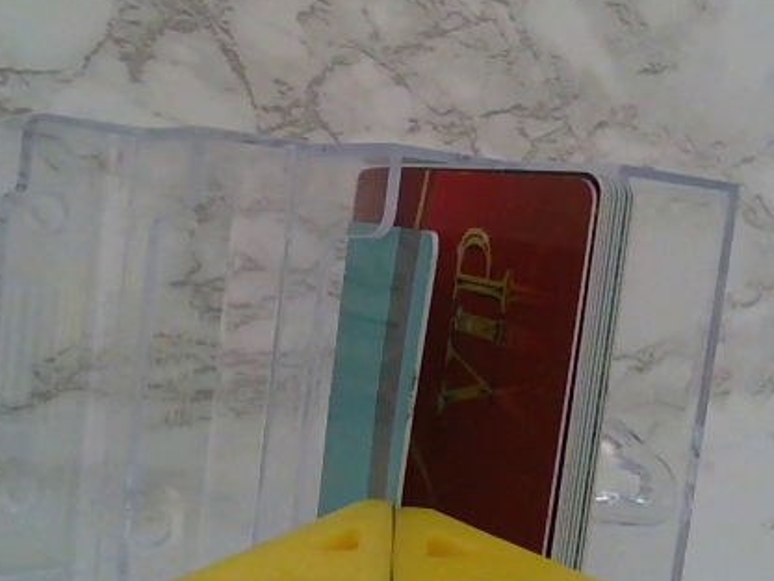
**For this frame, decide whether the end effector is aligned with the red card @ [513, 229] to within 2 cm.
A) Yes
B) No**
B

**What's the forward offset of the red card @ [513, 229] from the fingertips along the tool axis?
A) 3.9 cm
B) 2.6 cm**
B

